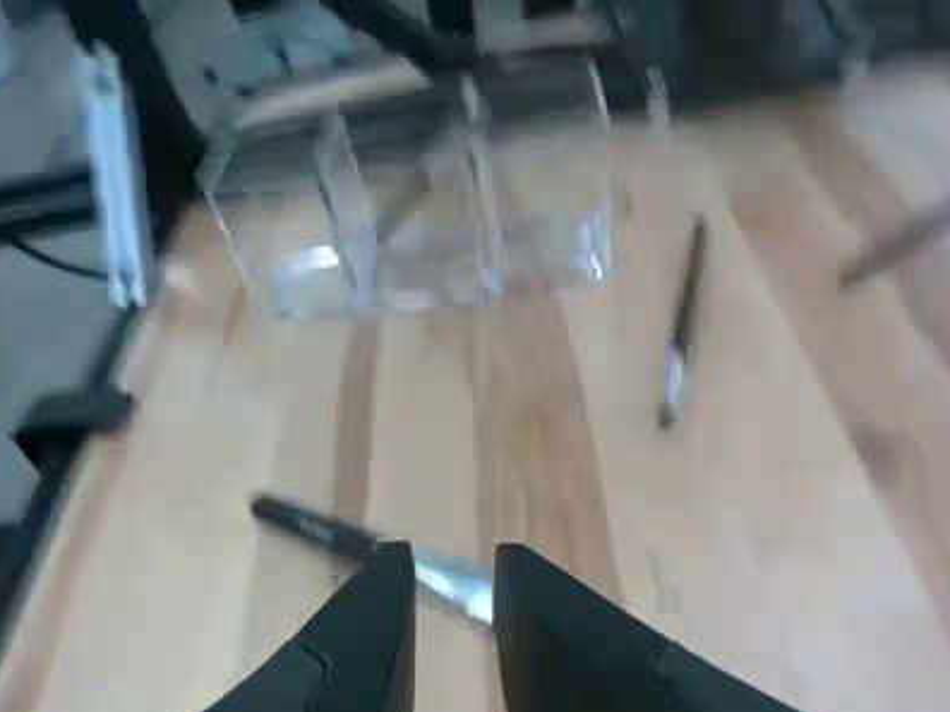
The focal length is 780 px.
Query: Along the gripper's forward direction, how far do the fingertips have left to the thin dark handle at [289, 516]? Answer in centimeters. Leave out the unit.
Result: 17.7
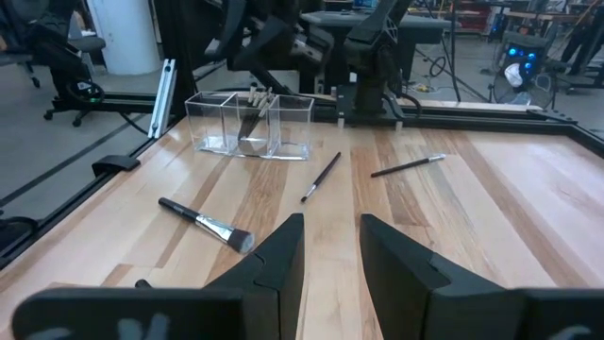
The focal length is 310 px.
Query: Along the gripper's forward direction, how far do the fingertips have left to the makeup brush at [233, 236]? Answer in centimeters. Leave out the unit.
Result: 16.2
